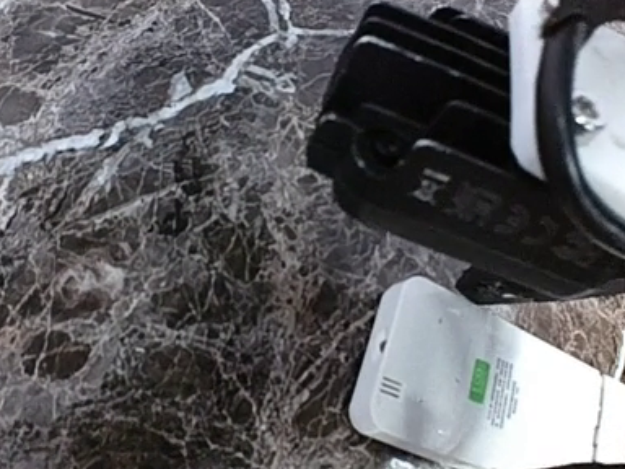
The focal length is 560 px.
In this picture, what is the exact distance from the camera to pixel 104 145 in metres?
0.174

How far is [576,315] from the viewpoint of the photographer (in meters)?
0.236

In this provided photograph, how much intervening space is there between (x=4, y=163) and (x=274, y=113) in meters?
0.100

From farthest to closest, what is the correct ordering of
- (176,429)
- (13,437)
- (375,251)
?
(375,251) > (176,429) > (13,437)

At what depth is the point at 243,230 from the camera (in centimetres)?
18.4

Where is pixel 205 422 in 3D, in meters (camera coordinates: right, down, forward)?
(-0.031, 0.055, 0.156)

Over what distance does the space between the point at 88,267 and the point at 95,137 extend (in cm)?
4.5

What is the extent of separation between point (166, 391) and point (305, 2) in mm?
176

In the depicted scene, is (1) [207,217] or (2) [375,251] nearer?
(1) [207,217]

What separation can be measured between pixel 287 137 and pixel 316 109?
2.0 centimetres

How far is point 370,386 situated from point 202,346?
0.172 feet

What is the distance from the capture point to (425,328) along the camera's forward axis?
17.9 centimetres

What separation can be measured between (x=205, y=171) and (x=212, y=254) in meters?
0.030

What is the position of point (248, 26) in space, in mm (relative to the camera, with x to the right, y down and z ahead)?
(-26, -85, 218)

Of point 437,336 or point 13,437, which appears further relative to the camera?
point 437,336

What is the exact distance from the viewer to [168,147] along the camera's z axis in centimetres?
18.4

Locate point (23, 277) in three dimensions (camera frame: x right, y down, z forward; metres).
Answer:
(-0.084, 0.013, 0.148)

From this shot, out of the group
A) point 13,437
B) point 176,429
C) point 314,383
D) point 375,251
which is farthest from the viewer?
point 375,251

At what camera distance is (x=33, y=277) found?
5.89 inches

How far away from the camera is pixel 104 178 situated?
170 mm

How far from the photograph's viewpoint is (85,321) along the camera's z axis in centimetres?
15.2

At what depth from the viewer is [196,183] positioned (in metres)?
0.183
